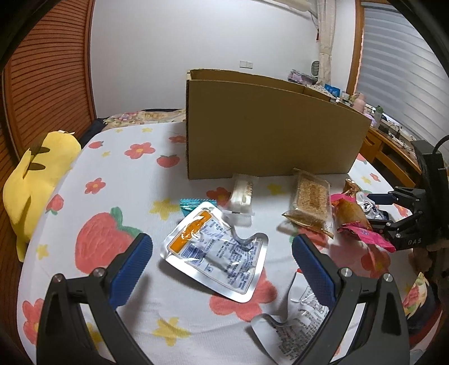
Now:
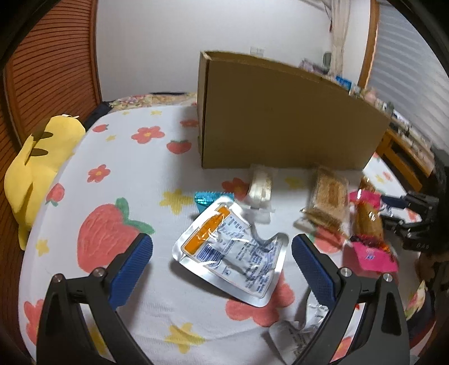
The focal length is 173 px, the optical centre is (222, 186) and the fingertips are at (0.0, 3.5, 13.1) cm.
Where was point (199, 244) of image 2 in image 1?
[183, 243]
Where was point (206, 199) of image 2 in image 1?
[190, 205]
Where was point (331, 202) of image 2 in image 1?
[313, 204]
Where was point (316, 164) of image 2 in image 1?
[297, 170]
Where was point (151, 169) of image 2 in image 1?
[143, 181]
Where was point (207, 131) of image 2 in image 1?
[191, 146]
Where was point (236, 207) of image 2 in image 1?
[217, 211]
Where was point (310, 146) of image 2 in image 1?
[289, 154]
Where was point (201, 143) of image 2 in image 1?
[186, 157]
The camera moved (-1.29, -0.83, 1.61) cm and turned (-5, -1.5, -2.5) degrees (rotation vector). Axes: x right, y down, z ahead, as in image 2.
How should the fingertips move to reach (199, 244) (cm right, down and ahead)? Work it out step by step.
Match in image 1: (183, 243)
Lens distortion: small
With the camera's turn undone = (183, 243) rotated by (5, 1.5, 2.5) degrees = (187, 225)
Parallax in y = 225 - 244 = -19 px
Pixels from centre = 225 - 186 = 39 px
Depth = (focal length * move down - pixels from centre * move ahead) / parallax = (173 * (-0.83) - 39 * 1.61) / (-19) = (-143.59 - 62.79) / (-19) = -206.38 / (-19) = 10.9 cm
Right of the camera ≈ -1.5 cm
Down from the camera ≈ 3.8 cm
From the fingertips = (right, down, depth) - fingertips = (-1.5, 3.8, 10.9) - (0.0, 3.5, 13.1) = (-1.5, 0.3, -2.2) cm
Between the fingers? yes
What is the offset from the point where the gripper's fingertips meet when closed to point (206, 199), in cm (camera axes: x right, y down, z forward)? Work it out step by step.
Match in image 1: (190, 205)
Lens distortion: small
With the camera's turn undone = (190, 205) rotated by (5, 1.5, 2.5) degrees = (194, 188)
Parallax in x = 194 - 206 = -12 px
Pixels from centre = 194 - 222 = -28 px
Depth = (focal length * move right - pixels from centre * move ahead) / parallax = (173 * (-1.29) - (-28) * 1.61) / (-12) = (-223.17 - (-45.08)) / (-12) = -178.09 / (-12) = 14.8 cm
Right of the camera = (x - centre x) * depth / focal length = (206 - 222) * 14.8 / 173 = -1.4 cm
Down from the camera = (y - centre y) * depth / focal length = (199 - 186) * 14.8 / 173 = 1.1 cm
From the fingertips = (right, down, depth) - fingertips = (-1.4, 1.1, 14.8) - (0.0, 3.5, 13.1) = (-1.4, -2.4, 1.7) cm
Between the fingers? no
